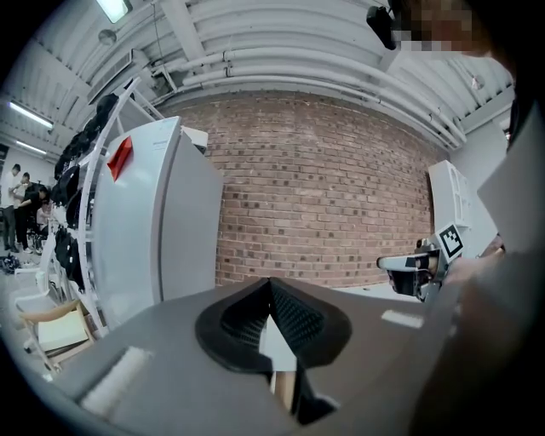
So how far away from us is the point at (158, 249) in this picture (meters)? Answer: The distance between the lens and the point at (158, 249) is 0.336 meters.
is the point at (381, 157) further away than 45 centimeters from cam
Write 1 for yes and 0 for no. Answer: 1
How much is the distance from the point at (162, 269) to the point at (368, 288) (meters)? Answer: From the point at (162, 269) to the point at (368, 288) it is 1.286 meters.
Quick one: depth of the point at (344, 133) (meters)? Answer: The camera is separated from the point at (344, 133) by 0.947 meters.
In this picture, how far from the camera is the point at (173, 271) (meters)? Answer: From where the picture was taken, the point at (173, 271) is about 0.401 meters away.
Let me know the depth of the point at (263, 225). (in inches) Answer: The distance between the lens and the point at (263, 225) is 35.5 inches.
